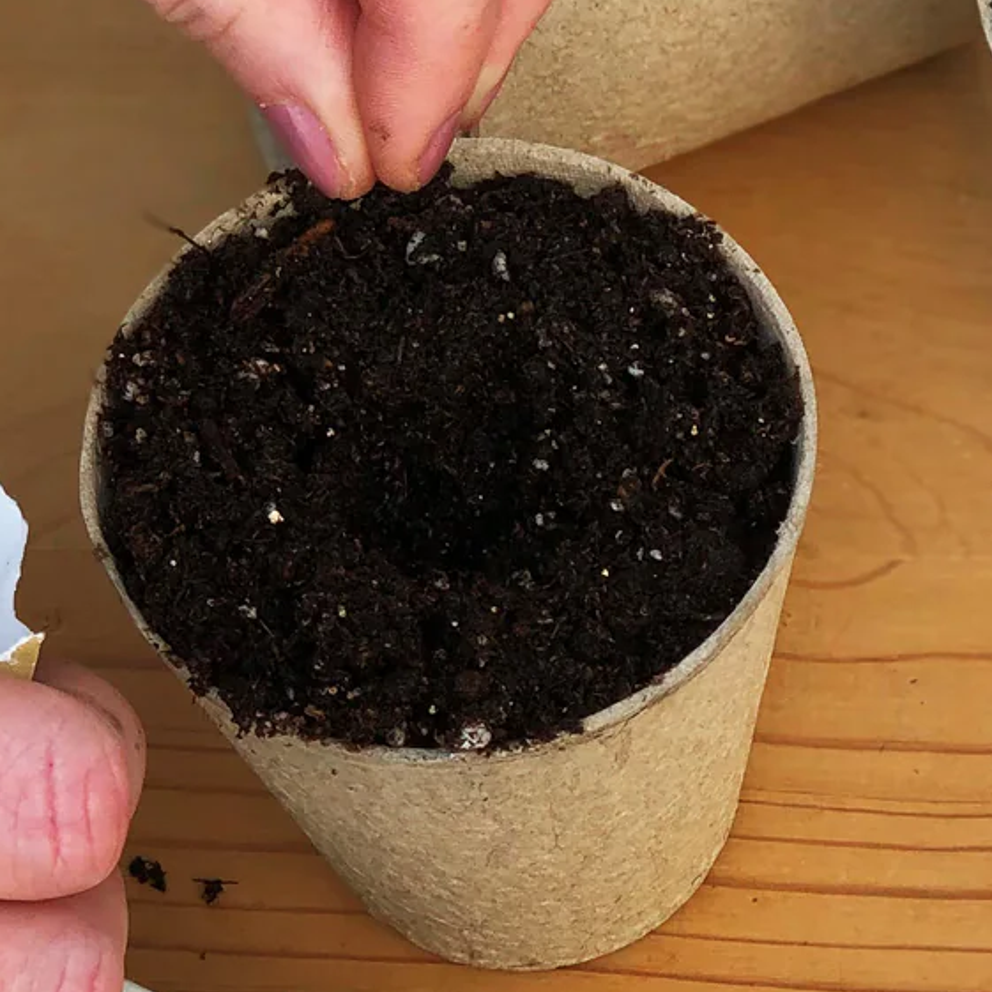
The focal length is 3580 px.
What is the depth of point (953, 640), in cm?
41.7
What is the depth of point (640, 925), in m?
0.399
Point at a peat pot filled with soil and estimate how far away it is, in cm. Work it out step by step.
Location: (473, 531)
Edges: (370, 198), (595, 955)
Apparent size = √((595 − 370)² + (955 − 198)²) = 790 px
True size ≈ 8.1 cm
Depth = focal length × true size ÷ apparent size = 3580 × 8.1 ÷ 790 = 36.7 cm
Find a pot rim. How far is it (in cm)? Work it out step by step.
Location: (474, 172)
Edges: (114, 575), (800, 352)
Apparent size = √((800 − 114)² + (575 − 352)²) = 721 px
True size ≈ 7.4 cm
Depth = focal length × true size ÷ apparent size = 3580 × 7.4 ÷ 721 = 36.7 cm
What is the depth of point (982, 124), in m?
0.453
